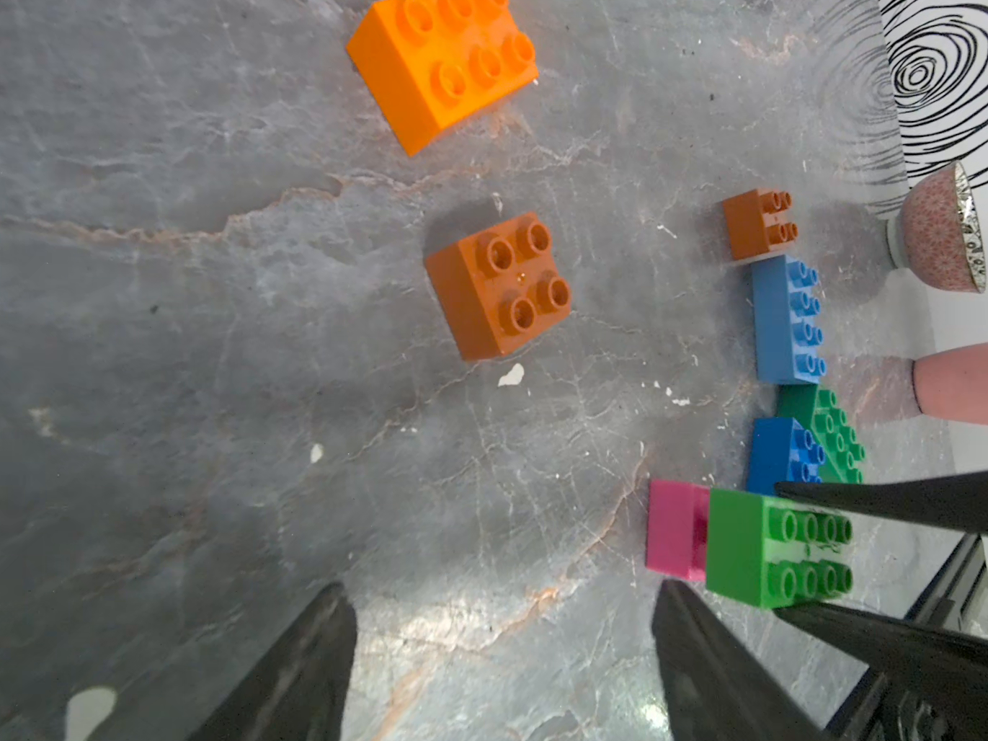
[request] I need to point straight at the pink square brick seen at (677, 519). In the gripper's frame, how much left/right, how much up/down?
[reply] right by 6.6 cm / down by 5.4 cm
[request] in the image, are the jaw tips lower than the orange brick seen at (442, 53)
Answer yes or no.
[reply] yes
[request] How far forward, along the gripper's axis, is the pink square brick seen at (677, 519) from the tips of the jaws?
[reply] around 6.8 cm
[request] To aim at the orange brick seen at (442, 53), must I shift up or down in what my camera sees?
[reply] up
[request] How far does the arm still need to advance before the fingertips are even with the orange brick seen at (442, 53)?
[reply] around 8.6 cm
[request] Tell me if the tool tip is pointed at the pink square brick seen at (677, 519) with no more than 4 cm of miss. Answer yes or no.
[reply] no
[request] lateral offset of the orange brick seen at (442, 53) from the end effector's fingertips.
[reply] left by 1.6 cm
